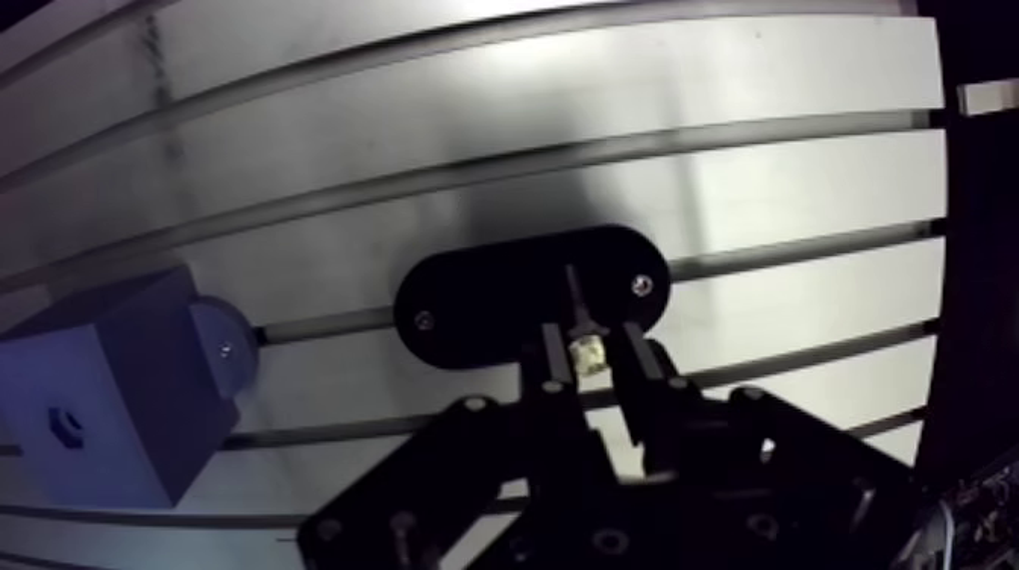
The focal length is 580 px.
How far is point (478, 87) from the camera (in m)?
0.199
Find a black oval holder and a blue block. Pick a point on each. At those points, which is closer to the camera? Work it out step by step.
Black oval holder: pixel (501, 299), depth ≈ 21.0 cm
Blue block: pixel (105, 397), depth ≈ 16.6 cm
Comparison: 16.6 < 21.0
Closer to the camera: blue block
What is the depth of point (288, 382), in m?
0.240
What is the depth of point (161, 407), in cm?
18.9
